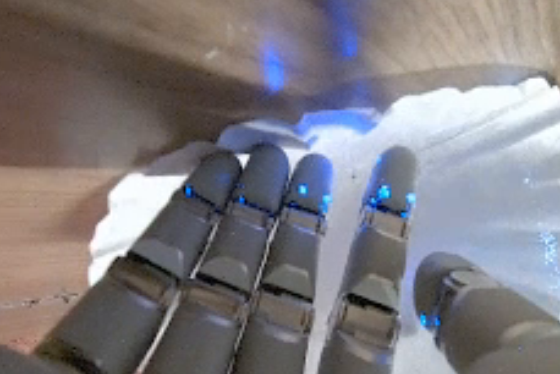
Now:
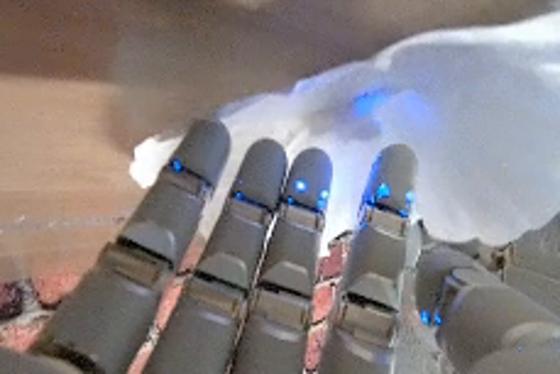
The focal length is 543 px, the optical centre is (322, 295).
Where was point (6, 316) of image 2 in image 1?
out of view
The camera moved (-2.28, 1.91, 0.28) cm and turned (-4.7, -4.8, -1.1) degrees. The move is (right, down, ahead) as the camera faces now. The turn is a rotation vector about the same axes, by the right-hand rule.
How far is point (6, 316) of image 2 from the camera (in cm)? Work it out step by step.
In image 1: out of view, so can't triangulate
Depth ~ 56.4 cm
